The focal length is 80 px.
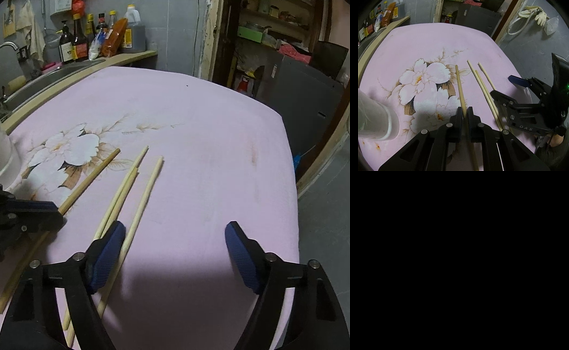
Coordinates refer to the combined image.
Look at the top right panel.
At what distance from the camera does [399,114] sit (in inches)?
3.58

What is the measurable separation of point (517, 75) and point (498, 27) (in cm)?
88.0

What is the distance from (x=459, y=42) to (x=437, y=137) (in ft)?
0.75

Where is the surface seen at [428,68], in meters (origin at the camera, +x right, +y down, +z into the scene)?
(-0.068, -0.038, 0.139)

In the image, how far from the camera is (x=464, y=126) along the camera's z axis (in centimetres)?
11.5

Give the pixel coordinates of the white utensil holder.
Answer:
[372, 118]

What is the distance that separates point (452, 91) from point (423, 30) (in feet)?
0.80

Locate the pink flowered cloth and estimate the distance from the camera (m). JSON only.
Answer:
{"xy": [424, 43], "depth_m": 0.170}

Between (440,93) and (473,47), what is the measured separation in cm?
16.7

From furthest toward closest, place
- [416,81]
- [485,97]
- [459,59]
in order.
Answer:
1. [459,59]
2. [485,97]
3. [416,81]

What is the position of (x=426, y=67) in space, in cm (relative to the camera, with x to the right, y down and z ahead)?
(-7.1, -4.0, 13.9)

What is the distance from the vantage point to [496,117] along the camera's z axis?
13.2 centimetres

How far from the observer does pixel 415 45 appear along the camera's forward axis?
160 mm

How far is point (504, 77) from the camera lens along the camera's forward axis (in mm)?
187

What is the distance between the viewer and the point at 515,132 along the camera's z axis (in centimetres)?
12.6

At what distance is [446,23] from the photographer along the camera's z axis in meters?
0.26

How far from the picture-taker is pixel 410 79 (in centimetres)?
12.0

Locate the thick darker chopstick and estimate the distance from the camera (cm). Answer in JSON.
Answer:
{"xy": [460, 86], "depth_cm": 14.4}

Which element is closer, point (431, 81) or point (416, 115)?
point (416, 115)

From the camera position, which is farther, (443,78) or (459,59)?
(459,59)
